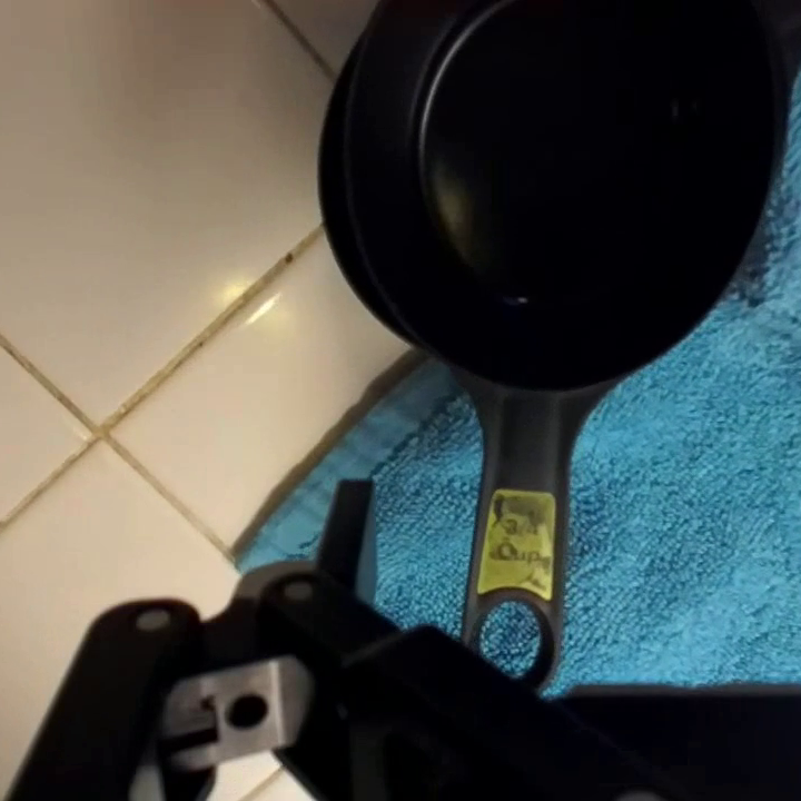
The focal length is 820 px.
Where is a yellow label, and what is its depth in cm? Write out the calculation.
Position in the image: (518, 543)
Opposite edges: (514, 590), (524, 490)
Size in the image = sqrt((524 - 514)**2 + (590 - 490)**2) = 100 px
Actual size ~ 2.4 cm
Depth = focal length * actual size / size in the image = 820 * 2.4 / 100 = 19.7 cm
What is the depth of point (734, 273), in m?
0.17
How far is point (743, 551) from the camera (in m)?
0.24
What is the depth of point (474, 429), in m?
0.22
